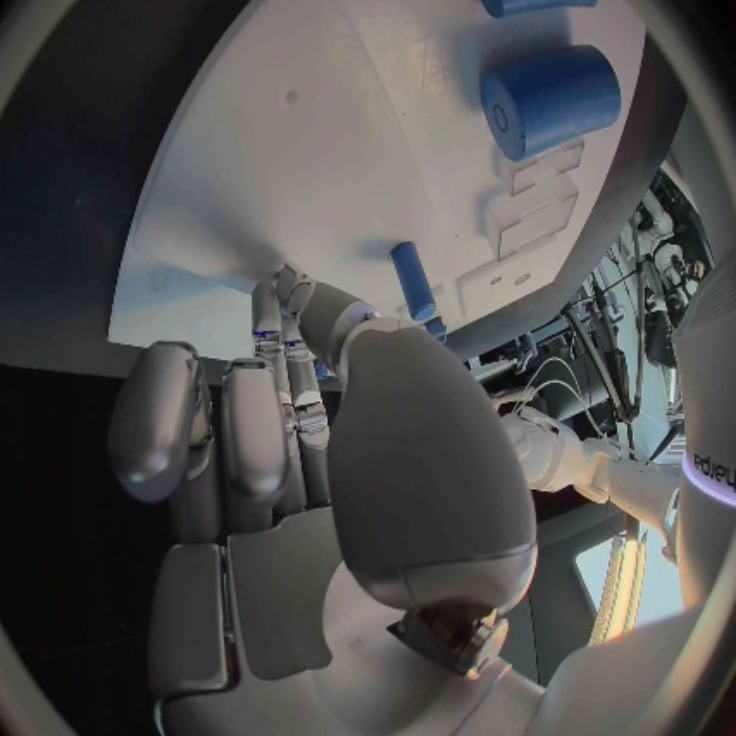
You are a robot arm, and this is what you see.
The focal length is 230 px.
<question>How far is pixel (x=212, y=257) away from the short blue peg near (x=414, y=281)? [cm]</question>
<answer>10.9</answer>
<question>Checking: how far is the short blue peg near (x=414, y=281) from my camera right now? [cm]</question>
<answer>12.7</answer>
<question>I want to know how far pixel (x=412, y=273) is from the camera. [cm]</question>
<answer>12.8</answer>
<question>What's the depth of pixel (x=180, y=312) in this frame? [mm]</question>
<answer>126</answer>
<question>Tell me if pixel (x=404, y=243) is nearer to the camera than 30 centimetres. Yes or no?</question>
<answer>Yes.</answer>
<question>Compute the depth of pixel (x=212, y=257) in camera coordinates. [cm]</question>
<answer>9.5</answer>
